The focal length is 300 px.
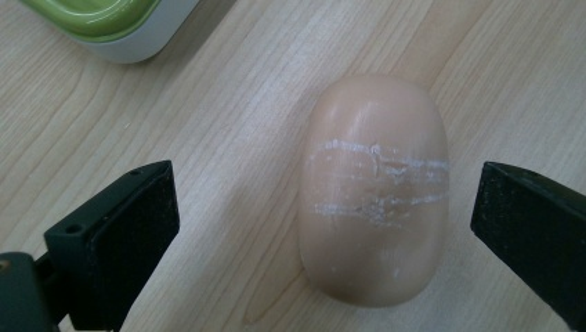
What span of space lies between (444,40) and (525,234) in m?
0.10

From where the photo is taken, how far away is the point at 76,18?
10.9cm

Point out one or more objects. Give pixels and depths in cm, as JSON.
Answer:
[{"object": "pale peach oval soap bar", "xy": [373, 187], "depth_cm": 10.8}]

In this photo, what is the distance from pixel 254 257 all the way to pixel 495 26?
0.513 ft

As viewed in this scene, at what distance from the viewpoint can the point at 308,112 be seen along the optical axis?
5.46 inches

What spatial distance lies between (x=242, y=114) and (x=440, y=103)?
0.09m

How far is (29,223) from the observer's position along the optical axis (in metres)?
0.14

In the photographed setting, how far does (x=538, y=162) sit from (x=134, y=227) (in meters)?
0.16

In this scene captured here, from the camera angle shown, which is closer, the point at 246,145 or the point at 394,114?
the point at 394,114

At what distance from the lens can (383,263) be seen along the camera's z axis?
10.6 centimetres

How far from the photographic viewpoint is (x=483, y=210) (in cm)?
8.7

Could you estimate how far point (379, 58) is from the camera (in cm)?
14.1

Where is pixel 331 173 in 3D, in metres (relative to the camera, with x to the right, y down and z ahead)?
(0.015, 0.003, 0.111)

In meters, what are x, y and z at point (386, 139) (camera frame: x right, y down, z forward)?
(0.035, -0.010, 0.110)

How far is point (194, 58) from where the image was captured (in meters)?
0.14

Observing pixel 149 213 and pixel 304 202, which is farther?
pixel 304 202

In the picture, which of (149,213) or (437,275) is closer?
(149,213)

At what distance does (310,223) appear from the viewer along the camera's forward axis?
11.3 centimetres
